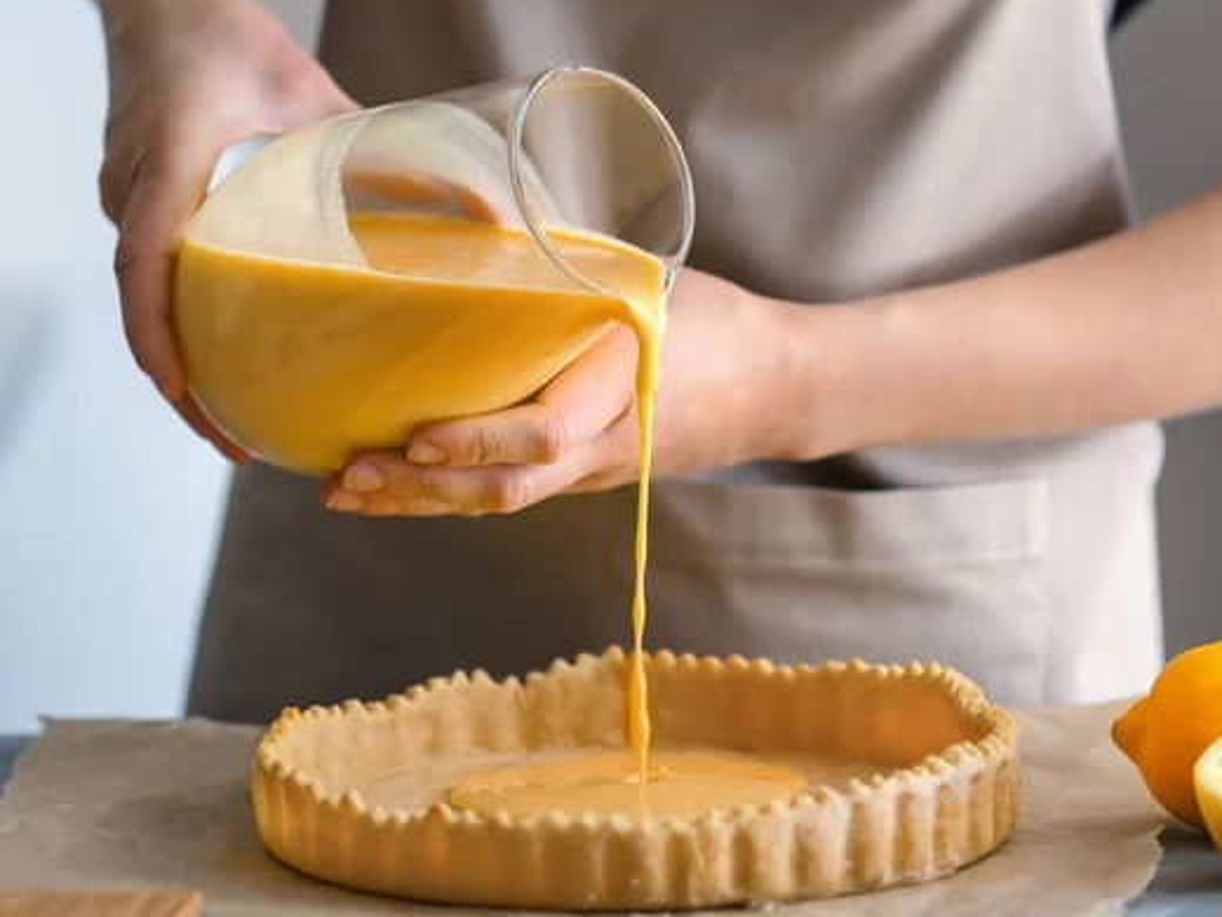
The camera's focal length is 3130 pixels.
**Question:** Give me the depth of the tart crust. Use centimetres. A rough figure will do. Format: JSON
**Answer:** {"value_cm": 99}

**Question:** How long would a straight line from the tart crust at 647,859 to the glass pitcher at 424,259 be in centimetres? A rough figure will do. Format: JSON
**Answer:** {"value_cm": 21}

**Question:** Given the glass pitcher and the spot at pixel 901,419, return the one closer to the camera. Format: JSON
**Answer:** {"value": "glass pitcher"}

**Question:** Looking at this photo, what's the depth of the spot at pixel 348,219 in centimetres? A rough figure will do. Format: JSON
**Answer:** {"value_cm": 102}

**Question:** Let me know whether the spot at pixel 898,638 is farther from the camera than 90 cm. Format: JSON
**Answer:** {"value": true}

